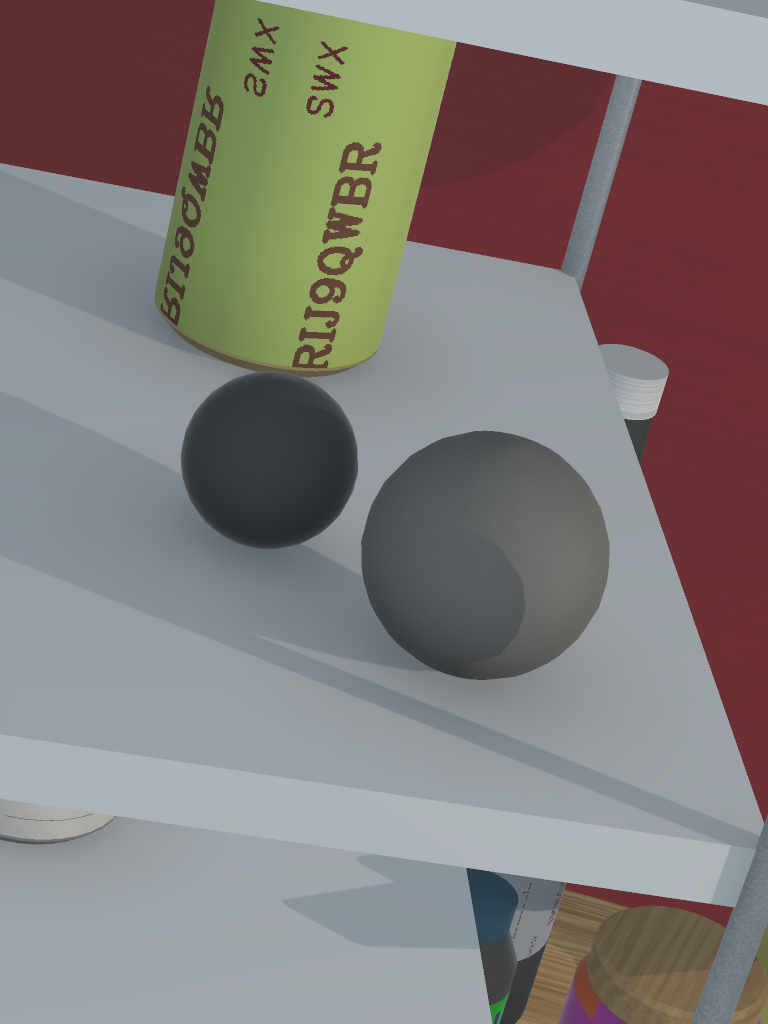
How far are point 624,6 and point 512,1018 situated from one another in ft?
2.284

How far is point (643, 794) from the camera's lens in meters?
0.566

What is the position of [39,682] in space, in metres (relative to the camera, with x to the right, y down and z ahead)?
(-0.074, 0.037, 0.549)

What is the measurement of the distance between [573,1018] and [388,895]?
0.118 meters

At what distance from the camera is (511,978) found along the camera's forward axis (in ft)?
3.311

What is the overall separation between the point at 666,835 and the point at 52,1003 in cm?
25.0

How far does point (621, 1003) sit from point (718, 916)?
48.0 centimetres

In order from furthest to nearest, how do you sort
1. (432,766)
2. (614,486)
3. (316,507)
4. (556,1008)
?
(556,1008)
(614,486)
(316,507)
(432,766)

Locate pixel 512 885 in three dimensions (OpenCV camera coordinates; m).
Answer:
(0.052, 0.152, 1.041)

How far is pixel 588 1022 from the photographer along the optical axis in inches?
35.06

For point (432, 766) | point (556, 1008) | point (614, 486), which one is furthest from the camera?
point (556, 1008)

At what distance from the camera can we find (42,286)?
2.392 ft

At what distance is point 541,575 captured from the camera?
0.560 meters

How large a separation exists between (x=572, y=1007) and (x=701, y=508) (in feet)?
1.309

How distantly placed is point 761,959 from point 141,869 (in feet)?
1.331

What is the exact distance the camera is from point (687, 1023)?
0.872m

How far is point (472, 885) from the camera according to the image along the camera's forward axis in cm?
100.5

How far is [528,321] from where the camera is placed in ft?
2.592

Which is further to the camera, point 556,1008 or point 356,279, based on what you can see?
point 556,1008

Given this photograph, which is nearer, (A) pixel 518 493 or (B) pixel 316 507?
(A) pixel 518 493

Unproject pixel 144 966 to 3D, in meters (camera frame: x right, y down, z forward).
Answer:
(-0.071, 0.135, 0.759)

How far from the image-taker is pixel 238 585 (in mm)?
605
